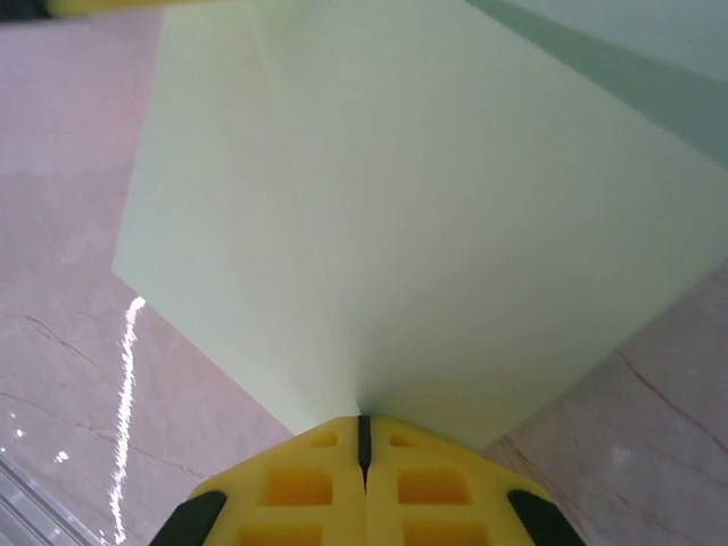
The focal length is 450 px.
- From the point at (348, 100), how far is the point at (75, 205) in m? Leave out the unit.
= 0.084
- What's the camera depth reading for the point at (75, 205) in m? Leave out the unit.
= 0.115
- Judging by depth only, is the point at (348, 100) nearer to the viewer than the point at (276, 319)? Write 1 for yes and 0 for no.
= 1
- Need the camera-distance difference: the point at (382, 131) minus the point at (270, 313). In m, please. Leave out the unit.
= -0.024
